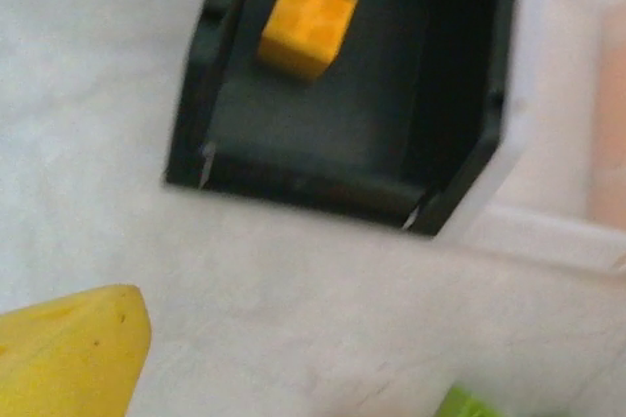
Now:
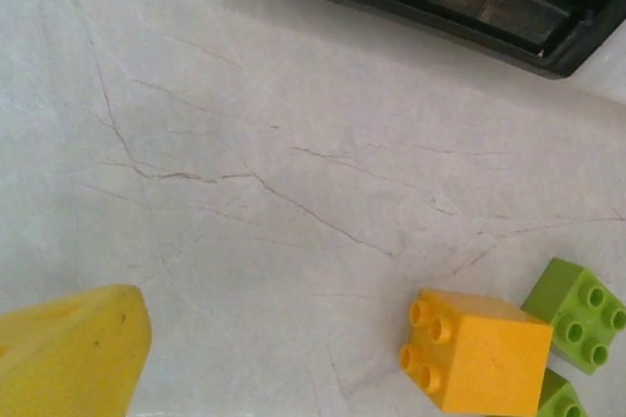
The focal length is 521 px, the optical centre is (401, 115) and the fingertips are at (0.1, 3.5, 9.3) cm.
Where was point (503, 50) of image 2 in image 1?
[378, 221]
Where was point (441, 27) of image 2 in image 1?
[324, 209]
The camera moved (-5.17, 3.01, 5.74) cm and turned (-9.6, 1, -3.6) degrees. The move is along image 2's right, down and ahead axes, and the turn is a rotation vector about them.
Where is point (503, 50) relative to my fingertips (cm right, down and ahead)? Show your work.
Same point in image 1: (378, 221)
Lens distortion: small
Without the rotation = (378, 221) rotated by (9.6, -1, 3.6) degrees = (366, 131)
Disparity in x = 366 - 503 = -137 px
Pixels from centre = 366 - 401 = -35 px
Depth = (focal length * move right - pixels from centre * move ahead) / disparity = (521 * (-5.17) - (-35) * 5.74) / (-137) = (-2693.57 - (-200.9)) / (-137) = -2492.67 / (-137) = 18.2 cm
Right of the camera = (x - centre x) * depth / focal length = (503 - 401) * 18.2 / 521 = 3.6 cm
Down from the camera = (y - centre y) * depth / focal length = (50 - 115) * 18.2 / 521 = -2.3 cm
Offset = (right, down, depth) - fingertips = (3.6, -2.3, 18.2) - (0.1, 3.5, 9.3) = (3.5, -5.8, 8.9) cm
Between the fingers? no
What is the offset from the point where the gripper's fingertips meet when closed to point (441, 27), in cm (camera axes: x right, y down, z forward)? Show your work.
Same point in image 1: (324, 209)
Lens distortion: small
Without the rotation = (324, 209) rotated by (9.6, -1, 3.6) degrees = (313, 116)
Disparity in x = 313 - 441 = -128 px
Pixels from centre = 313 - 401 = -88 px
Depth = (focal length * move right - pixels from centre * move ahead) / disparity = (521 * (-5.17) - (-88) * 5.74) / (-128) = (-2693.57 - (-505.12)) / (-128) = -2188.45 / (-128) = 17.1 cm
Right of the camera = (x - centre x) * depth / focal length = (441 - 401) * 17.1 / 521 = 1.3 cm
Down from the camera = (y - centre y) * depth / focal length = (27 - 115) * 17.1 / 521 = -2.9 cm
Offset = (right, down, depth) - fingertips = (1.3, -2.9, 17.1) - (0.1, 3.5, 9.3) = (1.2, -6.4, 7.8) cm
Between the fingers? no
